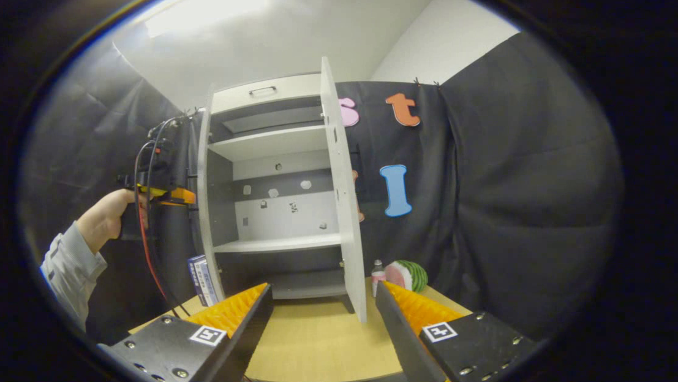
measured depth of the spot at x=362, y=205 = 109 cm
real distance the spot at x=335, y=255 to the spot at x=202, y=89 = 274 cm
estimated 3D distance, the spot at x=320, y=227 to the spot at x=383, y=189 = 43 cm
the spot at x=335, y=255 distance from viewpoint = 102 cm
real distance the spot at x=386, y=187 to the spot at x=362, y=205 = 18 cm
